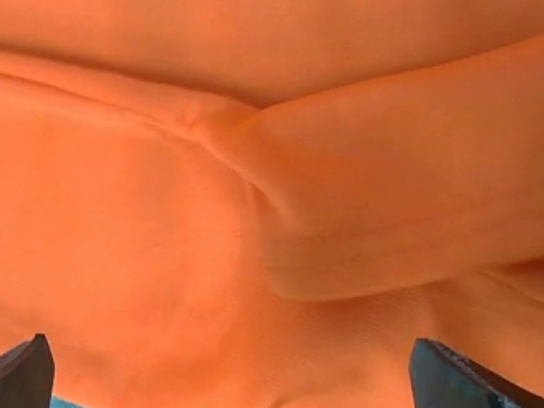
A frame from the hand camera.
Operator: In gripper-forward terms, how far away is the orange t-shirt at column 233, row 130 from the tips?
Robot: 0.071 meters
